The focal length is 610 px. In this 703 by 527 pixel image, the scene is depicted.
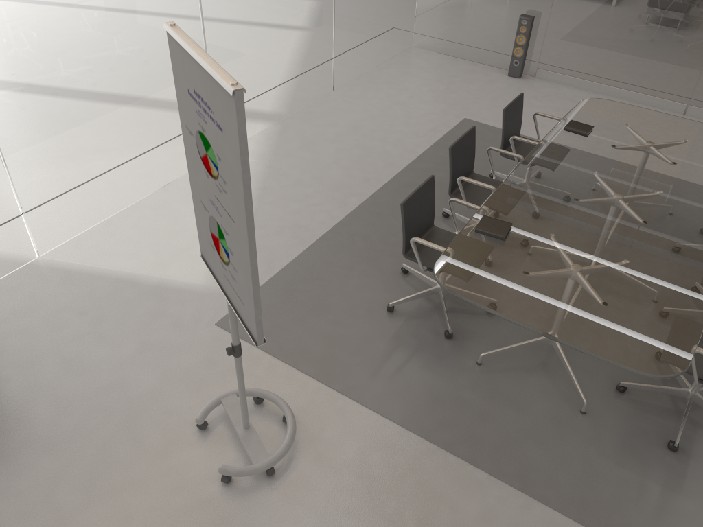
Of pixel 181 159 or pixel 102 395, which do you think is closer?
pixel 102 395

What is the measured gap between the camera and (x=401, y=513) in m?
2.97

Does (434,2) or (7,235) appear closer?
(7,235)

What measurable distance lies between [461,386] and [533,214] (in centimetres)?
114

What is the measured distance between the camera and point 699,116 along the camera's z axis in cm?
663

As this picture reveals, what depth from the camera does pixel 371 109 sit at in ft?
21.5

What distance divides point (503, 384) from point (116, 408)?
87.9 inches

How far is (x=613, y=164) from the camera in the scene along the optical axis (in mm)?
4287

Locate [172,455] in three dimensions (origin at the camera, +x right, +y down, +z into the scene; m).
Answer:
(-0.93, 1.01, 3.18)

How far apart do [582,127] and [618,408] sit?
86.8 inches

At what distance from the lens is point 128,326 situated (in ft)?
12.8

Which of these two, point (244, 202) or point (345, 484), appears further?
point (345, 484)

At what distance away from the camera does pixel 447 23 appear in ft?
25.2

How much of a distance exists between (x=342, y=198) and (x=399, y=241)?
0.75 metres

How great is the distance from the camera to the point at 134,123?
470 cm

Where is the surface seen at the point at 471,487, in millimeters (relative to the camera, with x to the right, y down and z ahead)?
(609, 1140, 3095)

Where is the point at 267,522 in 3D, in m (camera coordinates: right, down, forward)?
(-0.40, 1.24, 2.92)

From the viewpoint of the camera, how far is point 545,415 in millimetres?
3457

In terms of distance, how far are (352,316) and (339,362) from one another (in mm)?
415

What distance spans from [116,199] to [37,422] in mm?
2048

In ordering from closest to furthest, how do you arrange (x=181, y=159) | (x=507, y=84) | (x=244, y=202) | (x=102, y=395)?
(x=244, y=202) → (x=102, y=395) → (x=181, y=159) → (x=507, y=84)

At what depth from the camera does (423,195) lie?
3.88 m

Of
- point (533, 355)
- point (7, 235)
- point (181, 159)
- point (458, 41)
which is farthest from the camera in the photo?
point (458, 41)
